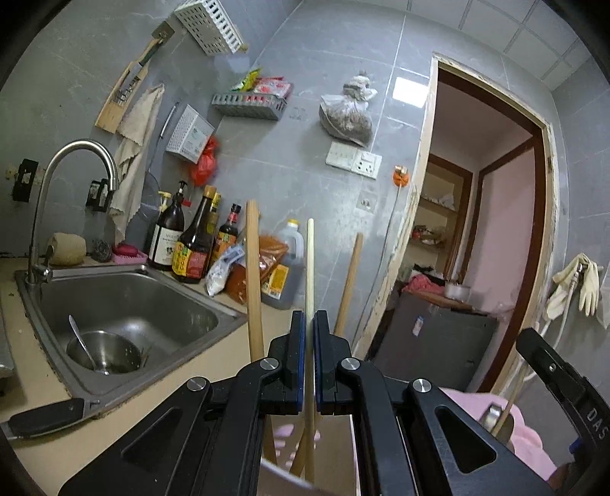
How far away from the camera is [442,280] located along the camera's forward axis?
5.201 ft

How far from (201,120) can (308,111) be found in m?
0.36

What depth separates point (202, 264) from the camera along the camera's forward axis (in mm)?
572

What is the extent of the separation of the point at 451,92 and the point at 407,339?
170.2 centimetres

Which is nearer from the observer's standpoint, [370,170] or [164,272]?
[164,272]

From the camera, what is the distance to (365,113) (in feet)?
1.98

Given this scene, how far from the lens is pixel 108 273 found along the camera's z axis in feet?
1.29

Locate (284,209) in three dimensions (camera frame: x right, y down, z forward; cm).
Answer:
(-6.9, -14.9, 72.0)

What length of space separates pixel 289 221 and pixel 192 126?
41.4 cm

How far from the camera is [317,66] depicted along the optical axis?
0.70 metres

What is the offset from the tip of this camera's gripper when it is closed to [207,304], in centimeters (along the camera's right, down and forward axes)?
(-22.2, 7.1, 35.9)

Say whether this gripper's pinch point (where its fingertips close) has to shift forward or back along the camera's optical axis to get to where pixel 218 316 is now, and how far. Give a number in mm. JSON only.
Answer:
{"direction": "forward", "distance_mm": 322}

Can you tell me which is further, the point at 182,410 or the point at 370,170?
the point at 370,170

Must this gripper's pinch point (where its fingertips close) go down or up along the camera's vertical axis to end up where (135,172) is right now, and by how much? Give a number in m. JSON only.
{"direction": "up", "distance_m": 0.243}

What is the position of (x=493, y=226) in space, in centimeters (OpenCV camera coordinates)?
(135.0, -22.4, 127.8)

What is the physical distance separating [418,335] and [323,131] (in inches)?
40.13

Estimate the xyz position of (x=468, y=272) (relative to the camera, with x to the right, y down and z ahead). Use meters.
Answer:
(1.278, 0.122, 1.523)

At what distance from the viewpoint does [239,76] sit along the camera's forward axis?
27.69 inches

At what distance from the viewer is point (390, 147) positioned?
2.200 ft

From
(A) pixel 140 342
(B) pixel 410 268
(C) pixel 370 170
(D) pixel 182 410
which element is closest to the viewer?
(D) pixel 182 410

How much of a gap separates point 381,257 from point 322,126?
47.3cm

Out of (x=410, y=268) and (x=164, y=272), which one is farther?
(x=410, y=268)

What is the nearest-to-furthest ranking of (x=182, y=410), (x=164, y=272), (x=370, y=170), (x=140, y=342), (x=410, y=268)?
(x=182, y=410), (x=140, y=342), (x=164, y=272), (x=370, y=170), (x=410, y=268)

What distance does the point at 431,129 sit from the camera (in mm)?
657

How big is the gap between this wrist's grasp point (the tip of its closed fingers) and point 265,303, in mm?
520

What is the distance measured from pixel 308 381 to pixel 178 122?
761mm

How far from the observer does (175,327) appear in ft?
1.57
